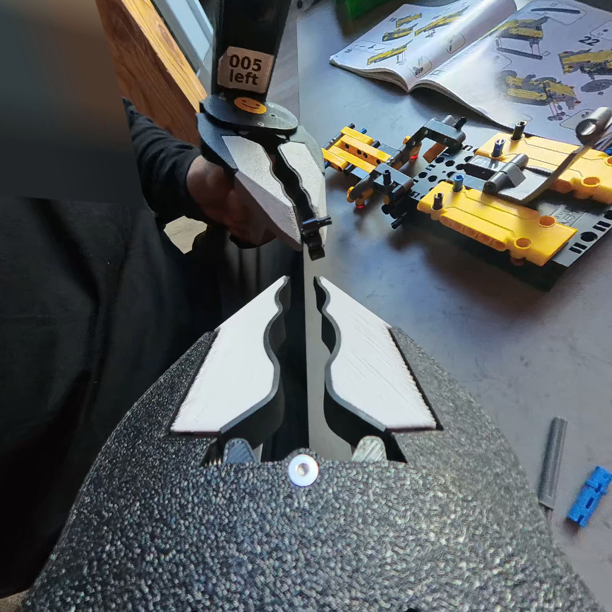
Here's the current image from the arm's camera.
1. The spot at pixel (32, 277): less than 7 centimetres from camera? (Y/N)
N
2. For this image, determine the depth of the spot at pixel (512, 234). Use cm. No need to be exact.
About 13 centimetres.
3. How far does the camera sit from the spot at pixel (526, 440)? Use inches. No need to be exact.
About 5 inches.
